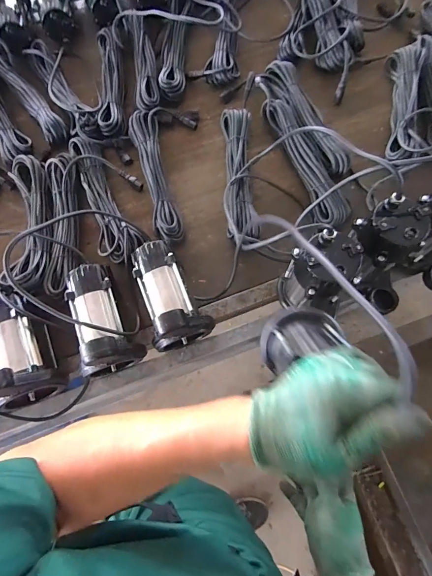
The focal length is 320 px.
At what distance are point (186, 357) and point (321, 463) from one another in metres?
0.435

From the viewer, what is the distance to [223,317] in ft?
2.183

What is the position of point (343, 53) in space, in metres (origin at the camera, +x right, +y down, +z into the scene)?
(0.313, -0.574, 0.777)

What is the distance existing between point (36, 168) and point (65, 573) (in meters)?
0.757

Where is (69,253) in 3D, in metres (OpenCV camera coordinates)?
(-0.310, -0.073, 0.671)

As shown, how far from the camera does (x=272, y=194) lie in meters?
0.739

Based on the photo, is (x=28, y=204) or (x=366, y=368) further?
(x=28, y=204)

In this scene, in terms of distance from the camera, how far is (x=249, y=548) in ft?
1.361

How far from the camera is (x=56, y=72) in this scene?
80.1 centimetres

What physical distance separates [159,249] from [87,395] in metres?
0.315

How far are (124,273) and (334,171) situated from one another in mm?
515

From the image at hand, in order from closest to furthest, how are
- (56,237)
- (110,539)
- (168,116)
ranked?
(110,539) < (56,237) < (168,116)

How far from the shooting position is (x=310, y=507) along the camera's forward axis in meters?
0.479

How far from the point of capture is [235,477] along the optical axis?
1243mm

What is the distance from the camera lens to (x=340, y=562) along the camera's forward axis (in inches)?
15.29

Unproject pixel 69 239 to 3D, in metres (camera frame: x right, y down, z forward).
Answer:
(-0.320, -0.106, 0.692)

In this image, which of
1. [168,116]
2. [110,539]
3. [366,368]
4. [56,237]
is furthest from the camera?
[168,116]

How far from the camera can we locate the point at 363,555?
1.288 feet

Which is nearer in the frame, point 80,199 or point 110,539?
point 110,539

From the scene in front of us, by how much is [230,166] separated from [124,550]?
0.685 metres

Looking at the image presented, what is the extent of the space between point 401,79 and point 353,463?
0.911 meters

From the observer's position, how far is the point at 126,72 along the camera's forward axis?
819 millimetres

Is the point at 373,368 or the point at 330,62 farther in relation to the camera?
the point at 330,62
